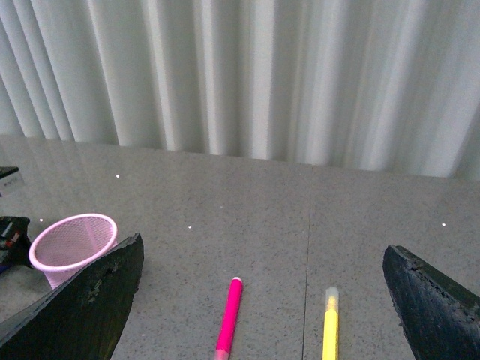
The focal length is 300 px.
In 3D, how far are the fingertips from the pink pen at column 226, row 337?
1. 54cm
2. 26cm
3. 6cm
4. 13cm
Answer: 2
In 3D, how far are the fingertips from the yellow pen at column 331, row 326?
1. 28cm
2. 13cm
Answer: 1
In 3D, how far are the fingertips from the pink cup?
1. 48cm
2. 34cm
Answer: 2
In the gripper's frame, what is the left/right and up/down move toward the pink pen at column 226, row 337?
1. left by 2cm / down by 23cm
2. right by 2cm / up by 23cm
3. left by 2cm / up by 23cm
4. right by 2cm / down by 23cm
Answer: 1
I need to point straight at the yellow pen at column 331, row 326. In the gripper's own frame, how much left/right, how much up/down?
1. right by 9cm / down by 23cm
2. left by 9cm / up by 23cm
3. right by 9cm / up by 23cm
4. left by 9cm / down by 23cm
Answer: 1
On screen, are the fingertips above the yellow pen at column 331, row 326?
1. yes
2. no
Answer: 1
